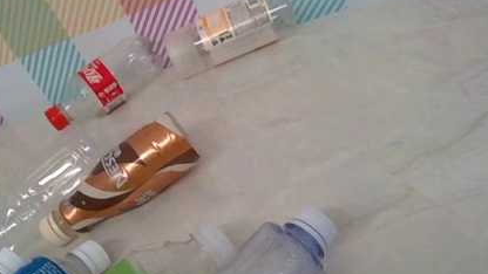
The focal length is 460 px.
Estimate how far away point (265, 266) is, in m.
0.289
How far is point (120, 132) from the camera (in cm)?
55.3
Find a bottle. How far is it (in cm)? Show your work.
Location: (259, 19)
Endpoints: (169, 58), (290, 6)
Size in the image = sqrt((290 - 169)^2 + (58 - 6)^2) = 132 px
True size ≈ 15.4 cm
Distance = focal length * true size / size in the image = 460 * 15.4 / 132 = 53.7 cm
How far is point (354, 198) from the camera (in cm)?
35.5
